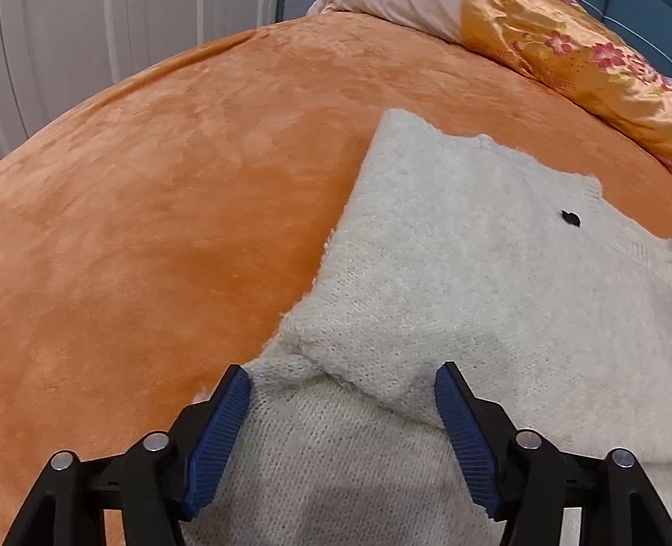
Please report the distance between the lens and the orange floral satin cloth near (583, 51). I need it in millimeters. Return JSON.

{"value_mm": 468}

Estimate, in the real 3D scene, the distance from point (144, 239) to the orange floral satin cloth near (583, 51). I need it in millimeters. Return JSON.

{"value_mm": 805}

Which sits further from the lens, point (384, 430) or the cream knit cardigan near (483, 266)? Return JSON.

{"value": "cream knit cardigan near (483, 266)"}

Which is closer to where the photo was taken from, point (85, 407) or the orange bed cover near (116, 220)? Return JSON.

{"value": "point (85, 407)"}

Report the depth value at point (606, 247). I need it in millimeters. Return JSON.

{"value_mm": 197}

